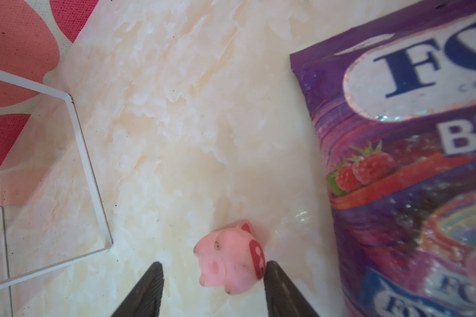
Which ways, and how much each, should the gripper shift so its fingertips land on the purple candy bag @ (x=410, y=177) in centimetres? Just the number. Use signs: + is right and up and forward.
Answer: [+7.3, +5.1, -0.2]
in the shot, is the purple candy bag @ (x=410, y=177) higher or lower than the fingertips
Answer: higher
